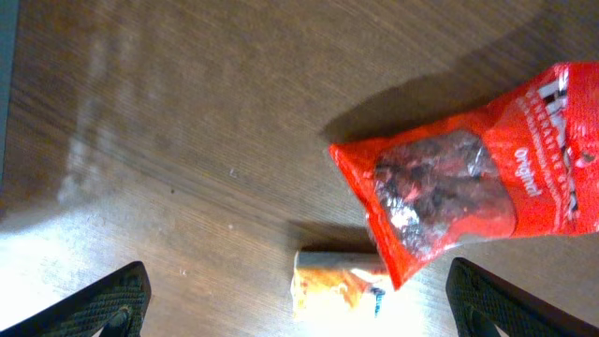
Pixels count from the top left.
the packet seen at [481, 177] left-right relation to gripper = Right
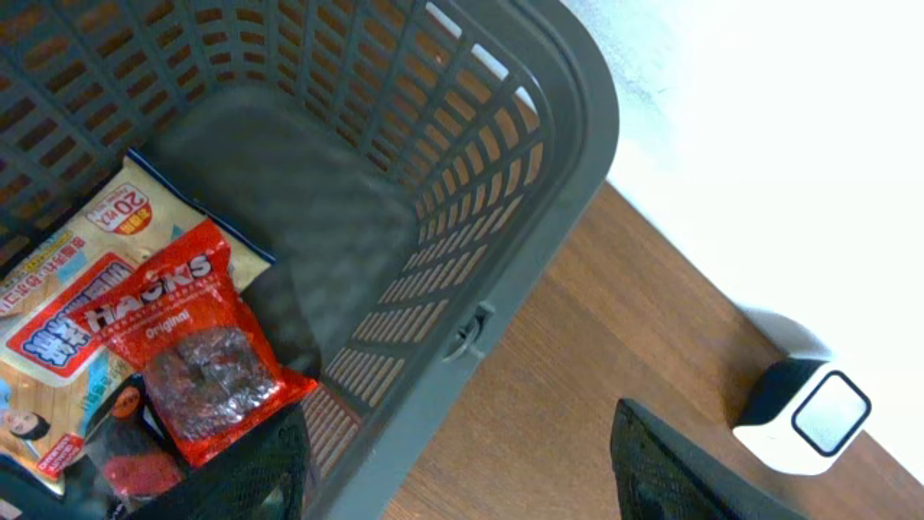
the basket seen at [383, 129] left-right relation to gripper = Left
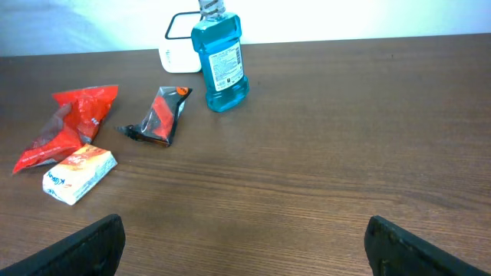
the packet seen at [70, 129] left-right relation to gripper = Left
